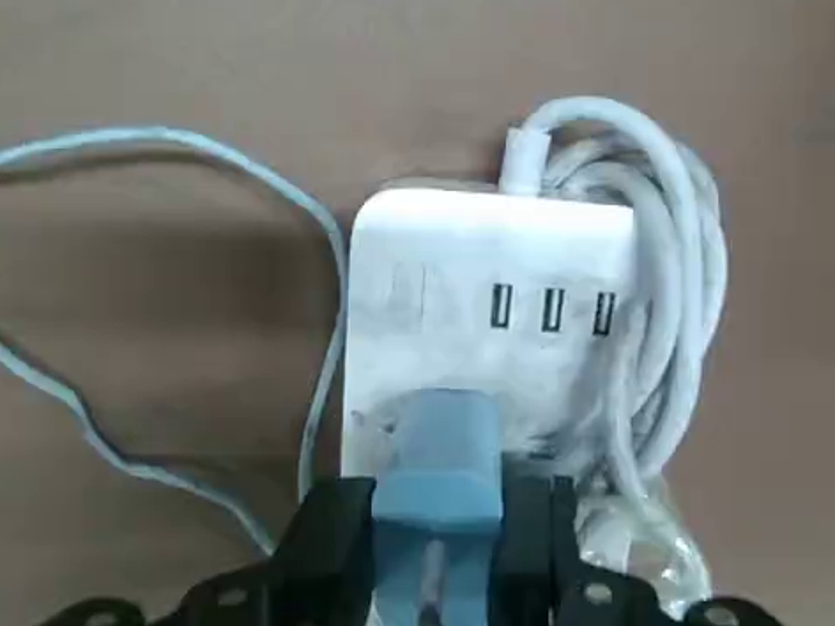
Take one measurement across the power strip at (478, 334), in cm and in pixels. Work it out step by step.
Real span ≈ 7.0 cm
Endpoints: (346, 328), (610, 341)
Span in pixels = √((610 - 346)² + (341 - 328)²) = 264 px
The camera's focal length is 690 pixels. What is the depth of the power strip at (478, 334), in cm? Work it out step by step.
Depth = focal length × real span / span in pixels = 690 × 7.0 / 264 = 18.3 cm
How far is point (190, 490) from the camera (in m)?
0.207
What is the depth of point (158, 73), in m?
0.175
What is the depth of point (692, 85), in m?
0.216
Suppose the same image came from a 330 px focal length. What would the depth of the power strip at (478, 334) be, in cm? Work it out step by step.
Depth = focal length × real span / span in pixels = 330 × 7.0 / 264 = 8.8 cm
